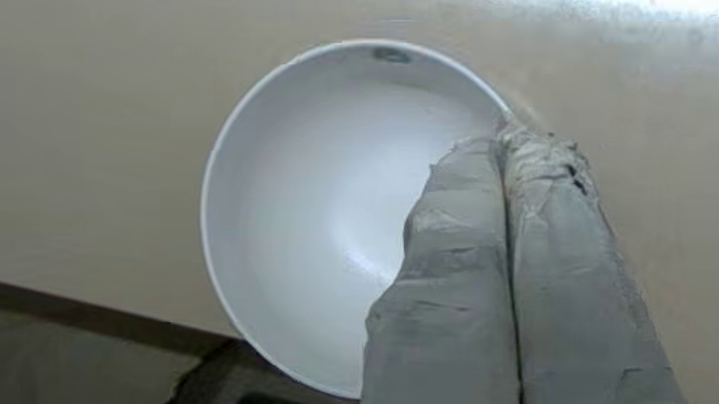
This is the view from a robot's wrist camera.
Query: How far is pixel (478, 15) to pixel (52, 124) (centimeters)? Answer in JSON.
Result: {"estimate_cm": 18.4}
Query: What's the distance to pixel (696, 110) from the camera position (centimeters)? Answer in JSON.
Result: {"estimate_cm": 30.2}
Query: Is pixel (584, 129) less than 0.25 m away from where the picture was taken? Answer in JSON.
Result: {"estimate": false}
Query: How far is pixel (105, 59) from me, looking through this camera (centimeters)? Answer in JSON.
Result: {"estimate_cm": 36.8}
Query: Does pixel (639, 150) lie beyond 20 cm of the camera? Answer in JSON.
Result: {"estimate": true}
